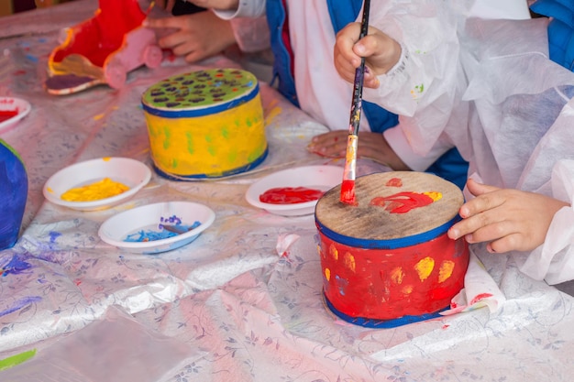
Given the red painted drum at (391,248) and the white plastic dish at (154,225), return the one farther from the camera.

The white plastic dish

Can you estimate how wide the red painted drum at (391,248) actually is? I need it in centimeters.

Around 15.9 cm

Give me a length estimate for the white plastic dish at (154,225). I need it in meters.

Around 0.139 m

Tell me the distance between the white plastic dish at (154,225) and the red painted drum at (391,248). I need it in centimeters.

Around 39.8 cm

